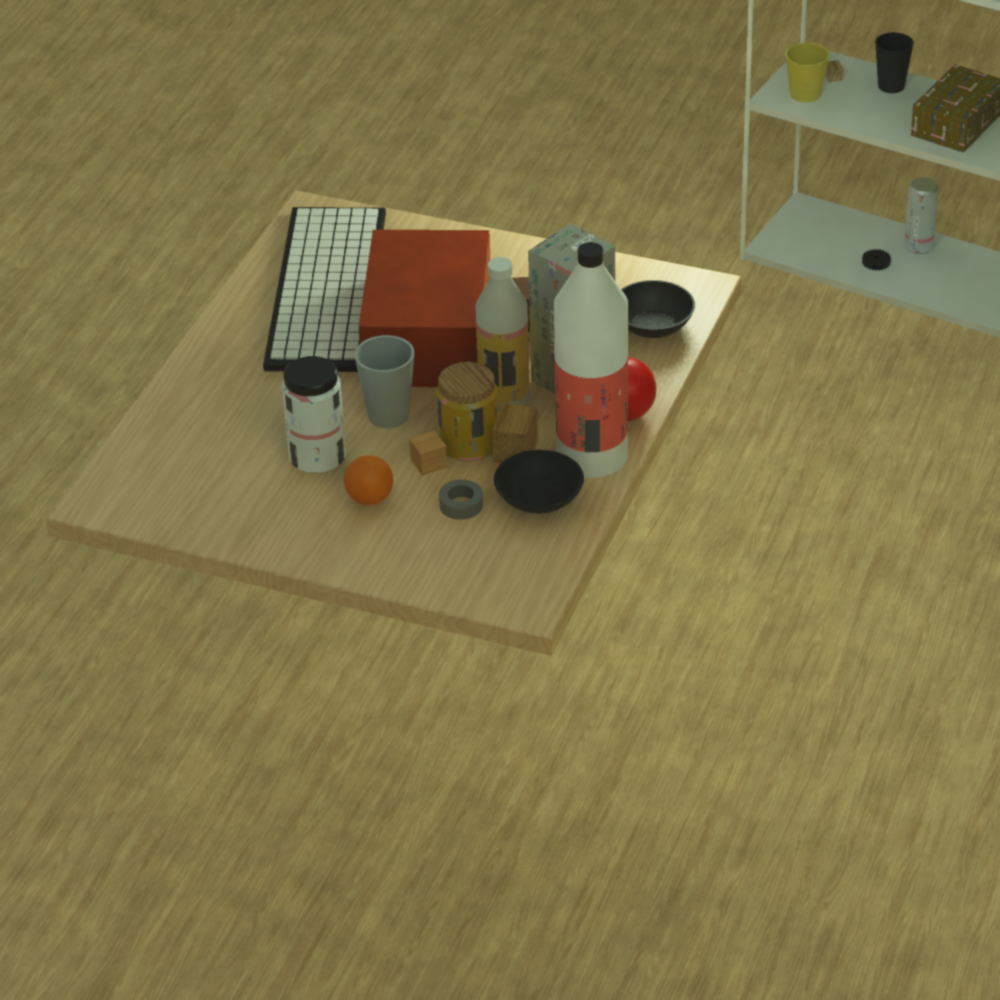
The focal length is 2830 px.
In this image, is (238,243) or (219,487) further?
(238,243)

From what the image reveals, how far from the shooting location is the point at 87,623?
14.408 ft

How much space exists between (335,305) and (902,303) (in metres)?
1.533

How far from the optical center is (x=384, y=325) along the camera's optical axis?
356.1 cm

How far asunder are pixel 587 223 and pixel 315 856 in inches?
63.39

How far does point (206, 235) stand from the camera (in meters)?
5.188

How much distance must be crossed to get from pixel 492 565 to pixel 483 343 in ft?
1.045

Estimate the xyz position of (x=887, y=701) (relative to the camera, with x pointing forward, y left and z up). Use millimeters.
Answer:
(4212, -578, -300)

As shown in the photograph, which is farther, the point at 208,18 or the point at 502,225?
the point at 208,18

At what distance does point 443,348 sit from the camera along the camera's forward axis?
11.735ft

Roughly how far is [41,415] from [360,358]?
1.400 meters

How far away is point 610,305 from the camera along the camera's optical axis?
3324 millimetres

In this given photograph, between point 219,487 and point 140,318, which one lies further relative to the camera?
point 140,318

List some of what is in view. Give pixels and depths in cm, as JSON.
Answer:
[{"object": "bottle", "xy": [591, 366], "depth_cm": 336.1}, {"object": "keyboard", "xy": [321, 286], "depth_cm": 376.5}]

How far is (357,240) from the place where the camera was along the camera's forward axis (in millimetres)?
3844

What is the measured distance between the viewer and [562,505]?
3.394m

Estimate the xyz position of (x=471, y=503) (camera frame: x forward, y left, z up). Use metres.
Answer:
(3.412, 0.034, -0.004)

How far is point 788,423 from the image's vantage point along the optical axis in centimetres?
472.2
